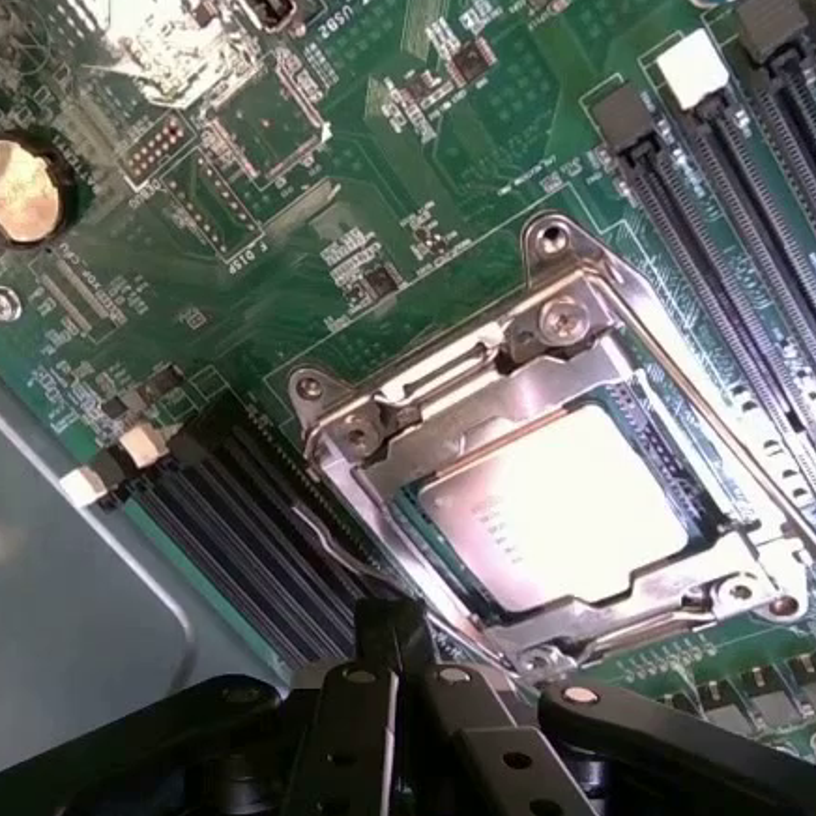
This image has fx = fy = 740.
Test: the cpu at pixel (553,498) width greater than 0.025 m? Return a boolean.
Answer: True
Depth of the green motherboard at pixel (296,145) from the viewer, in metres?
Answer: 0.13 m
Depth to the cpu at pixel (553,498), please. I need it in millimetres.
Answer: 147 mm
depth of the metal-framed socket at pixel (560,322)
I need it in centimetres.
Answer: 13 cm
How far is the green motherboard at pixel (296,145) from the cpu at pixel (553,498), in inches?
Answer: 3 in
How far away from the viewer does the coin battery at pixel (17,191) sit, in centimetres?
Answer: 14 cm
